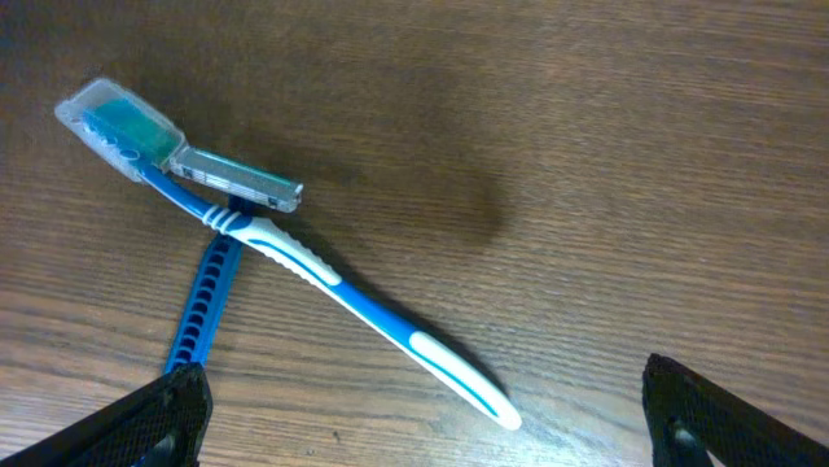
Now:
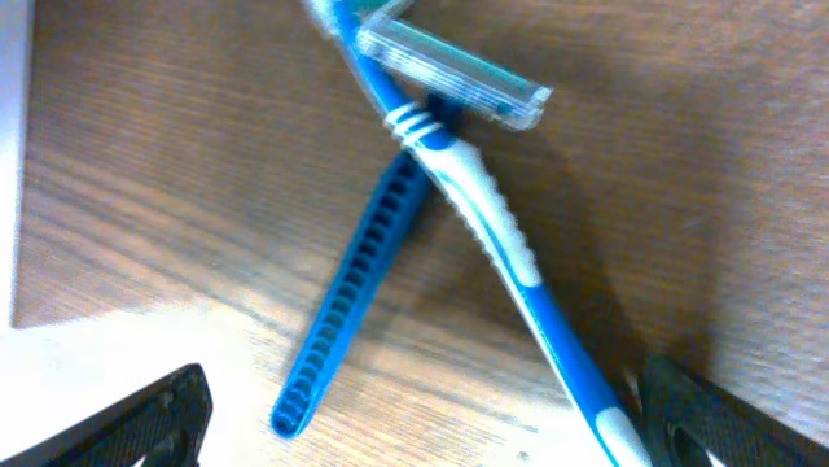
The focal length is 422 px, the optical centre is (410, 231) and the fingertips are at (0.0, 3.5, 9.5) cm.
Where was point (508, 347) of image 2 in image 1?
[313, 359]
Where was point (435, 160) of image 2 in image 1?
[243, 233]
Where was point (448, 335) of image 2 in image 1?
[271, 359]
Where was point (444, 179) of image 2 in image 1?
[254, 243]
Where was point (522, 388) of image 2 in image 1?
[327, 386]
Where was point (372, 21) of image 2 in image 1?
[180, 153]
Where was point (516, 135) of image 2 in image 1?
[288, 216]
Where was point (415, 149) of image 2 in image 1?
[227, 232]
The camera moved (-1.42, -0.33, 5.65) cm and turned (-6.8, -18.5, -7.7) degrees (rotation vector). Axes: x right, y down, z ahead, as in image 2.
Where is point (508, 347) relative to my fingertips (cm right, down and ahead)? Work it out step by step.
In image 1: (313, 359)
Lens distortion: small
With the camera's turn undone = (313, 359) rotated by (6.8, 18.5, 7.7) degrees = (439, 299)
Parallax in x = 439 - 508 = -69 px
Pixels from centre = 439 - 410 = 29 px
Depth = (focal length * move right - pixels from centre * move ahead) / parallax = (422 * (-1.42) - 29 * 5.65) / (-69) = (-599.24 - 163.85) / (-69) = -763.09 / (-69) = 11.1 cm
Right of the camera = (x - centre x) * depth / focal length = (508 - 410) * 11.1 / 422 = 2.6 cm
Down from the camera = (y - centre y) * depth / focal length = (347 - 231) * 11.1 / 422 = 3.1 cm
Offset = (right, down, depth) - fingertips = (2.6, 3.1, 11.1) - (0.0, 3.5, 9.5) = (2.6, -0.4, 1.6) cm
Would closing now pinch that exact spot? no
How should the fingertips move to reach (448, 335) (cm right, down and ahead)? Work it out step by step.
In image 1: (271, 359)
Lens distortion: small
With the camera's turn undone = (271, 359) rotated by (6.8, 18.5, 7.7) degrees = (402, 291)
Parallax in x = 402 - 448 = -46 px
Pixels from centre = 402 - 410 = -8 px
Depth = (focal length * move right - pixels from centre * move ahead) / parallax = (422 * (-1.42) - (-8) * 5.65) / (-46) = (-599.24 - (-45.2)) / (-46) = -554.04 / (-46) = 12.0 cm
Right of the camera = (x - centre x) * depth / focal length = (448 - 410) * 12.0 / 422 = 1.1 cm
Down from the camera = (y - centre y) * depth / focal length = (335 - 231) * 12.0 / 422 = 3.0 cm
Offset = (right, down, depth) - fingertips = (1.1, 3.0, 12.0) - (0.0, 3.5, 9.5) = (1.1, -0.5, 2.5) cm
Would closing now pinch that exact spot? no
